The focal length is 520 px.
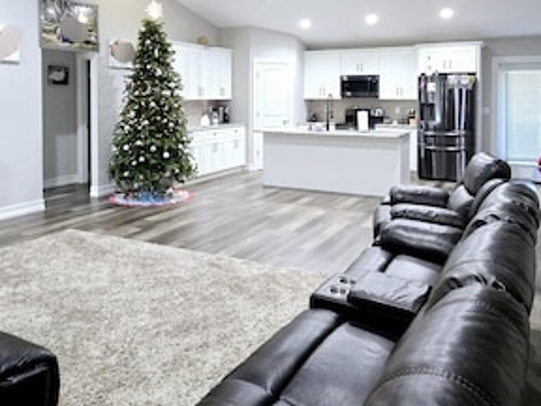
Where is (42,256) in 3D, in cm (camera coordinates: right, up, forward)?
(-192, -41, 451)

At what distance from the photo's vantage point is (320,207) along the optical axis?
20.8 feet

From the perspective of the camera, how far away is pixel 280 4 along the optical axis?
7574 mm

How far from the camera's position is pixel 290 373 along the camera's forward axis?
74.4 inches

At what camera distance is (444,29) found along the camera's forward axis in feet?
26.2

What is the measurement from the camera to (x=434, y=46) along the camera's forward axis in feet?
27.7

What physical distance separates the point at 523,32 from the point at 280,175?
4.55m

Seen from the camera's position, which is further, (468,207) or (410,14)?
(410,14)

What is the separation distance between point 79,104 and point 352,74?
482 centimetres

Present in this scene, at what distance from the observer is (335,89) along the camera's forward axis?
9604mm

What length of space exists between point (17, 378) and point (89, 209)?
451cm

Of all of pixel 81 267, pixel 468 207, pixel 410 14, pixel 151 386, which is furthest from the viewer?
pixel 410 14

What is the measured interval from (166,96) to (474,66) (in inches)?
202

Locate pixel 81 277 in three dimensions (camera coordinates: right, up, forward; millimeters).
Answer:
(-1416, -513, 4046)

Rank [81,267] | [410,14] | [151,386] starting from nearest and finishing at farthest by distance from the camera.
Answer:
1. [151,386]
2. [81,267]
3. [410,14]

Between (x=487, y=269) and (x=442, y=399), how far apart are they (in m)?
0.75

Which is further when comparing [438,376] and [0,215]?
[0,215]

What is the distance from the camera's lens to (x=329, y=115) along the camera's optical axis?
9.86 m

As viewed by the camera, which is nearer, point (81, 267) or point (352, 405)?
point (352, 405)

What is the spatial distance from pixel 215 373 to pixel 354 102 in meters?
7.77

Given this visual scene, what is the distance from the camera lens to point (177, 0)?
7865mm

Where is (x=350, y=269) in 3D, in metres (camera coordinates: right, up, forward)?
(0.42, -0.32, 2.83)

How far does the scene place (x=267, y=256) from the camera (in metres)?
4.53
